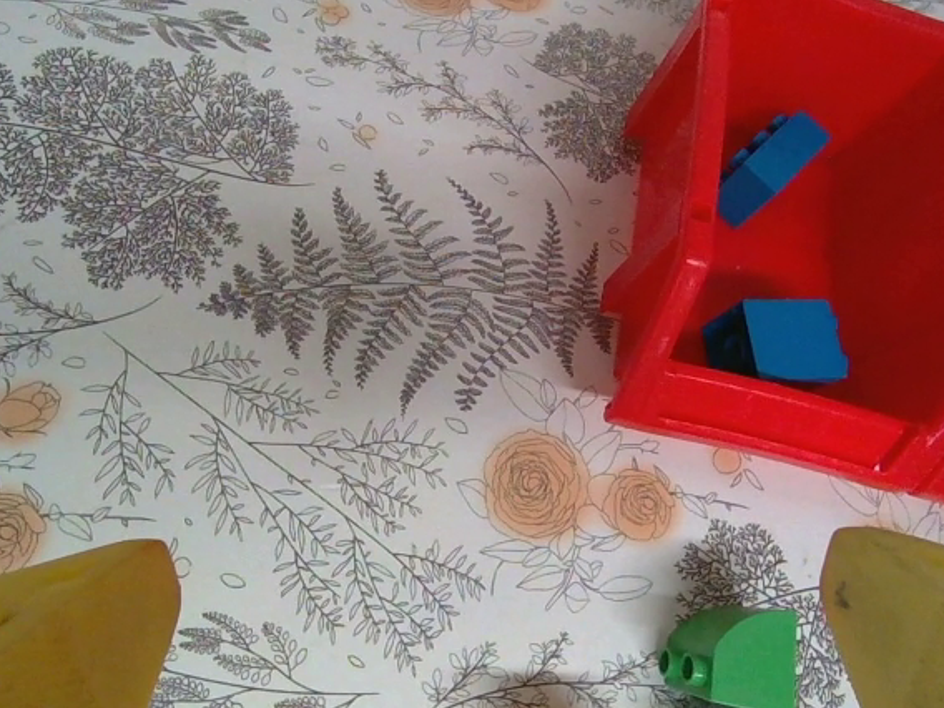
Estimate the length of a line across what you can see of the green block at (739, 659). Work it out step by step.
Real size ≈ 4.2 cm
Edges: (662, 654), (796, 664)
Apparent size = √((796 - 662)² + (664 - 654)²) = 134 px
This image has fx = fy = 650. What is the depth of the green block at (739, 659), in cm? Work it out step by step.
Depth = focal length · real size / apparent size = 650 · 4.2 / 134 = 20.4 cm
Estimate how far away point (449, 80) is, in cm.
29.4
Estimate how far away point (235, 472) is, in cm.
21.9
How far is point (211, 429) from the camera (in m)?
0.222
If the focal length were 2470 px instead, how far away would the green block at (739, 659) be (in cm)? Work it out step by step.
Depth = focal length · real size / apparent size = 2470 · 4.2 / 134 = 77.4 cm
